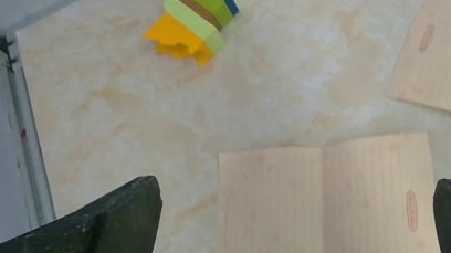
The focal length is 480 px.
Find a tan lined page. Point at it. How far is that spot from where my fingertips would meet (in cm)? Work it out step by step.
Where the fingertips would meet: at (292, 192), depth ≈ 14.9 cm
Tan lined page: at (270, 251), depth ≈ 43.6 cm
Ahead = object depth - fingertip depth = 43.6 - 14.9 = 28.7 cm
Right of the fingertips ≈ -2.1 cm
Down from the fingertips ≈ 9.1 cm
Straight-line distance = sqrt(ahead^2 + right^2 + down^2) = sqrt(28.7^2 + (-2.1)^2 + 9.1^2) = 30.2 cm
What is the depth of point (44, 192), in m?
0.53
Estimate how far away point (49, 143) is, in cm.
53.4
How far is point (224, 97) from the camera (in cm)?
50.7
